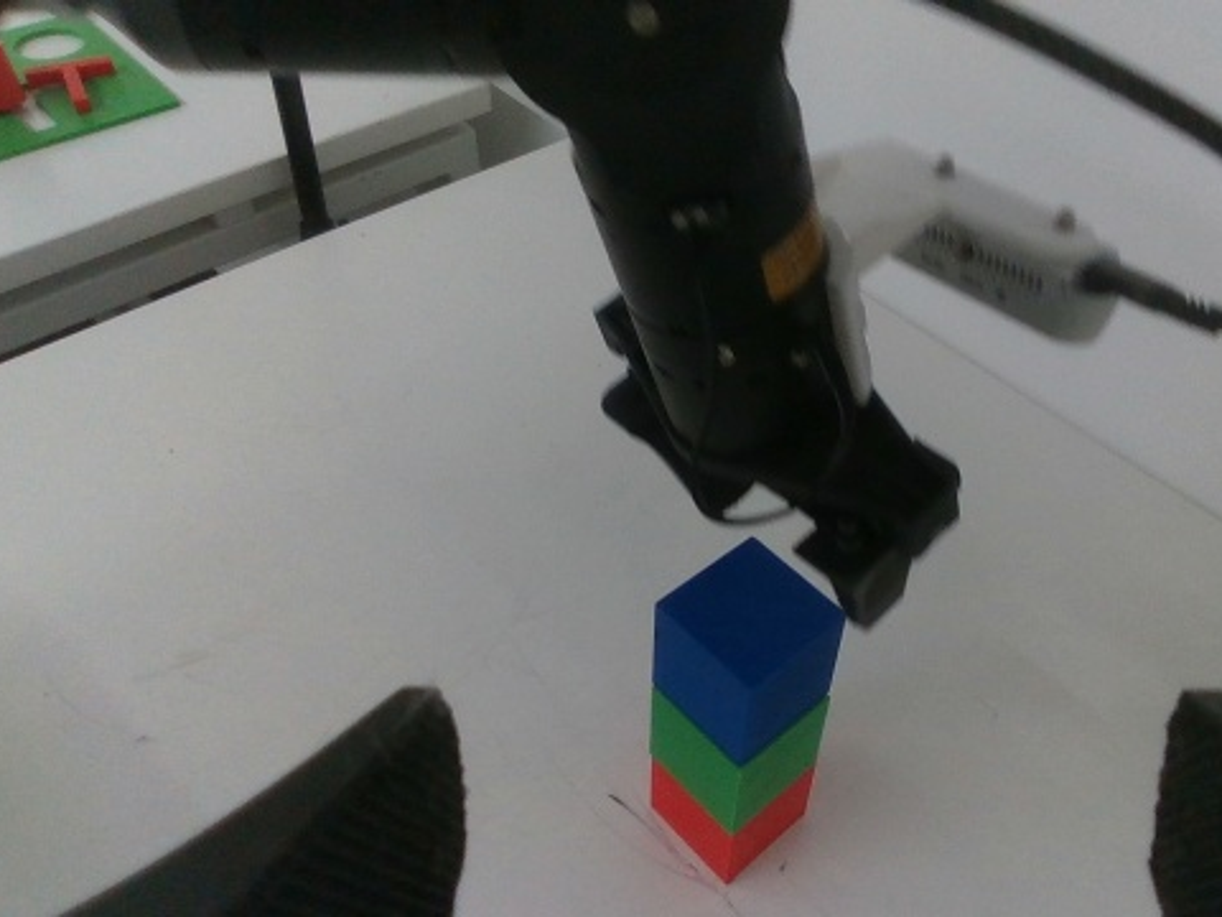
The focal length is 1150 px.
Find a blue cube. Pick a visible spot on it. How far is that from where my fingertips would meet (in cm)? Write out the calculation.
Where the fingertips would meet: at (810, 774), depth: about 11.9 cm
Blue cube: at (747, 625), depth: about 39.2 cm
Ahead = object depth - fingertip depth = 39.2 - 11.9 = 27.3 cm
Right of the fingertips: about -0.5 cm
Down from the fingertips: about 2.3 cm
Straight-line distance = sqrt(ahead^2 + right^2 + down^2) = sqrt(27.3^2 + (-0.5)^2 + 2.3^2) = 27.4 cm
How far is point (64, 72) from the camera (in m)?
0.867
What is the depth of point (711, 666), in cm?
38.8
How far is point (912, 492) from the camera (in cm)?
32.6
